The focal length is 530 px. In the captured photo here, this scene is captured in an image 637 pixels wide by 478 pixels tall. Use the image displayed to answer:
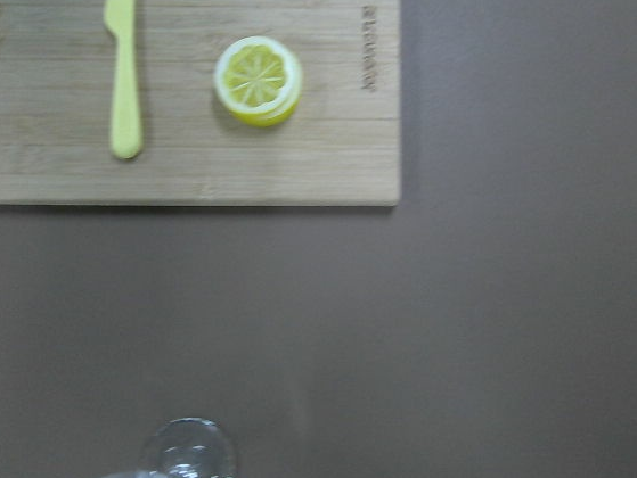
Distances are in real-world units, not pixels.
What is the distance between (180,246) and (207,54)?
0.493 ft

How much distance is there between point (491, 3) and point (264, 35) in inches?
7.53

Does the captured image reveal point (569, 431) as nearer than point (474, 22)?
Yes

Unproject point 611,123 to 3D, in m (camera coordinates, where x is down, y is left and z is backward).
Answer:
(-0.094, -0.239, -0.427)

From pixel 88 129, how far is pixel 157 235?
94 mm

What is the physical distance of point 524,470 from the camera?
1.304 feet

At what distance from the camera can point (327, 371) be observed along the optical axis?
0.401 meters

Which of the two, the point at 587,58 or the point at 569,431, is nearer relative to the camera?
the point at 569,431

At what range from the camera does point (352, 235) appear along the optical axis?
1.354 ft

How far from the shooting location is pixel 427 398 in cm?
40.1

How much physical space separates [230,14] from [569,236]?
1.046 feet

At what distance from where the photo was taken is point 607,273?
16.31 inches

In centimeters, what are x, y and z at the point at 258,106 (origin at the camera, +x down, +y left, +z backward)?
(-9.8, 4.5, -38.9)

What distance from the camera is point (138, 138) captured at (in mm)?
397

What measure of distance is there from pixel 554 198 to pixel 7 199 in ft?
1.379

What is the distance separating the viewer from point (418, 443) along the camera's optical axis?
39.7cm

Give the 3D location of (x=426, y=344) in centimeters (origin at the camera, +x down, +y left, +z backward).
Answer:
(8.1, -8.3, -40.5)

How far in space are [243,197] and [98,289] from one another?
0.431ft

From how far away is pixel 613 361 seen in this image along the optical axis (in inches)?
16.04

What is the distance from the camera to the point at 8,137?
1.298 feet

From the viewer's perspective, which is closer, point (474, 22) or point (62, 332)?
point (62, 332)
